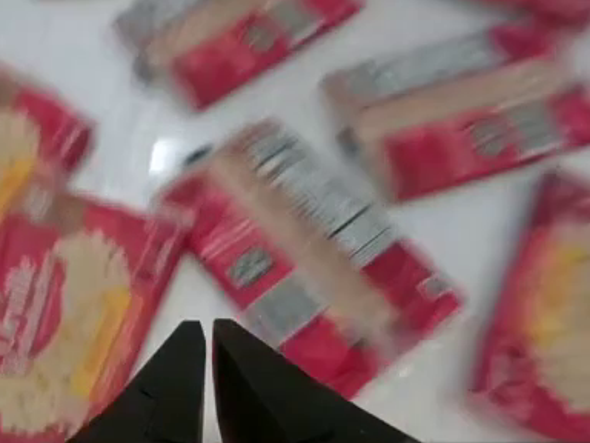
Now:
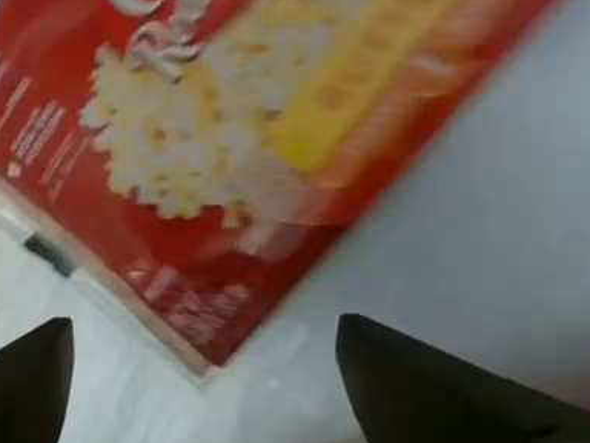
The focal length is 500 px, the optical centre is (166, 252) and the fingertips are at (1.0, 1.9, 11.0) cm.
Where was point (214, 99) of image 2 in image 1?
[42, 378]
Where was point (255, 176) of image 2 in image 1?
[67, 405]
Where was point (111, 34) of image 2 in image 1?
out of view
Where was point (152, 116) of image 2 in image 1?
[16, 391]
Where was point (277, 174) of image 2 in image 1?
[75, 402]
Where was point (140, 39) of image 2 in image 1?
[6, 363]
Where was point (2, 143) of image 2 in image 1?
out of view
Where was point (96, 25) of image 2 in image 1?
out of view
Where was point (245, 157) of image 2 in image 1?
[61, 399]
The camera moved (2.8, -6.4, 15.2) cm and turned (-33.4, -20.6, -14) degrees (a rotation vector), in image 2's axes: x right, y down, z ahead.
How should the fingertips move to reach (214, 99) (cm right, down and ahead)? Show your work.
Same point in image 1: (42, 378)
Lens distortion: small
Corrected for the turn = (42, 378) rotated by (33.4, 20.6, 14) degrees = (237, 66)
Parallax in y = 66 - 99 = -33 px
Pixels from centre = 66 - 252 = -186 px
Depth = (focal length · move down - pixels from centre · move ahead) / parallax = (500 · (-6.4) - (-186) · 15.2) / (-33) = (-3200 - (-2827.2)) / (-33) = -372.8 / (-33) = 11.3 cm
Right of the camera = (x - centre x) · depth / focal length = (214 - 166) · 11.3 / 500 = 1.1 cm
Down from the camera = (y - centre y) · depth / focal length = (99 - 252) · 11.3 / 500 = -3.5 cm
Offset = (right, down, depth) - fingertips = (1.1, -3.5, 11.3) - (1.0, 1.9, 11.0) = (0.1, -5.4, 0.3) cm
Between the fingers? no
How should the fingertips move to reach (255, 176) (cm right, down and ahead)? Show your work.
Same point in image 1: (67, 405)
Lens distortion: small
Corrected for the turn = (67, 405) rotated by (33.4, 20.6, 14) degrees = (255, 99)
Parallax in y = 99 - 176 = -77 px
Pixels from centre = 99 - 252 = -153 px
Depth = (focal length · move down - pixels from centre · move ahead) / parallax = (500 · (-6.4) - (-153) · 15.2) / (-77) = (-3200 - (-2325.6)) / (-77) = -874.4 / (-77) = 11.4 cm
Right of the camera = (x - centre x) · depth / focal length = (255 - 166) · 11.4 / 500 = 2.0 cm
Down from the camera = (y - centre y) · depth / focal length = (176 - 252) · 11.4 / 500 = -1.7 cm
Offset = (right, down, depth) - fingertips = (2.0, -1.7, 11.4) - (1.0, 1.9, 11.0) = (1.0, -3.6, 0.4) cm
Between the fingers? no
